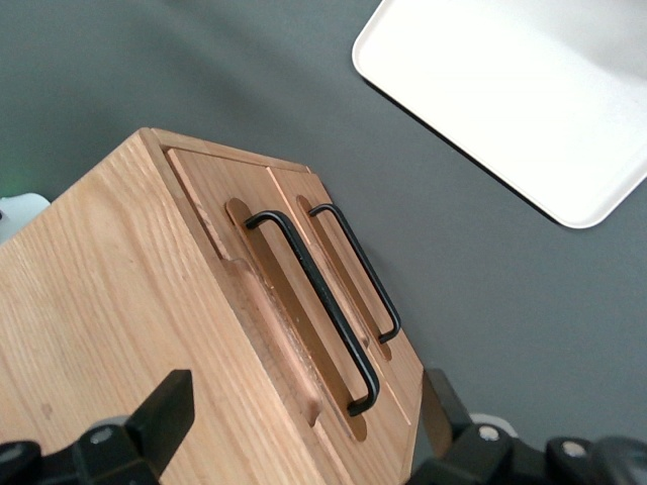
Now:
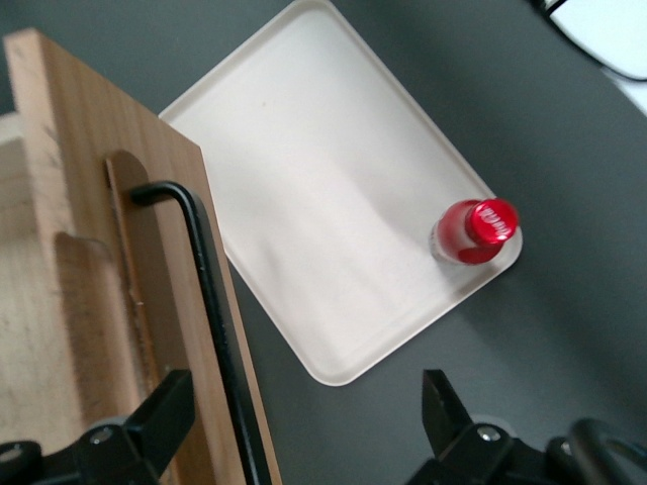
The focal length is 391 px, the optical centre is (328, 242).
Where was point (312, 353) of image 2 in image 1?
[554, 207]
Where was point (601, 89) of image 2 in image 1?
out of view
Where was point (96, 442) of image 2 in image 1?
on the gripper
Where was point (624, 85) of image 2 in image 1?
out of view
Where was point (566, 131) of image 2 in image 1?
out of view
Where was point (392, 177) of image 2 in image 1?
[602, 22]
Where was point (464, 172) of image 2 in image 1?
out of view
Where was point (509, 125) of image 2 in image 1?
out of view
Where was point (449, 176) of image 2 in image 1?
out of view
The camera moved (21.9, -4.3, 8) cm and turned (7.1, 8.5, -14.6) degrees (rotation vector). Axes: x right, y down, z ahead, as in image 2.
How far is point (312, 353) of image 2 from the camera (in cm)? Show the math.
Match in image 1: (554, 207)
Lens distortion: small
With the camera's turn undone = (554, 207) rotated by (-7.1, -8.5, 14.6) degrees = (479, 303)
Parallax in x = 479 - 312 = 167 px
Pixels from centre = 479 - 328 = 151 px
Depth = (focal length * move right - pixels from centre * move ahead) / parallax = (391 * 21.9 - 151 * 8) / 167 = (8562.9 - 1208) / 167 = 7354.9 / 167 = 44.0 cm
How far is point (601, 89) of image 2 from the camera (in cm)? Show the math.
Match in image 1: out of view, so can't triangulate
Estimated depth ~ 40.4 cm
